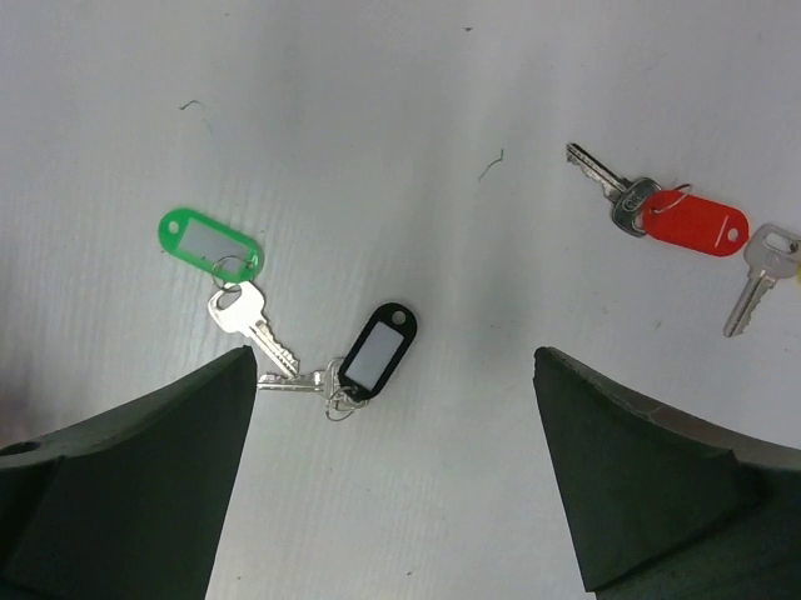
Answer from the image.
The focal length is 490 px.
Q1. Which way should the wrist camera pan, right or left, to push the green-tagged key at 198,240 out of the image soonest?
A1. Right.

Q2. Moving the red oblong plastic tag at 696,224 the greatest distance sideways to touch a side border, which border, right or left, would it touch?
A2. Left.

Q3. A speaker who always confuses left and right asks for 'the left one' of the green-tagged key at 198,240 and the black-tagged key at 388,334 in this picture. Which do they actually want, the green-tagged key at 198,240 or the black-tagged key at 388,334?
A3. The black-tagged key.

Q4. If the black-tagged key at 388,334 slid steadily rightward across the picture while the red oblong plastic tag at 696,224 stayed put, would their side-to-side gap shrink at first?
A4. Yes.

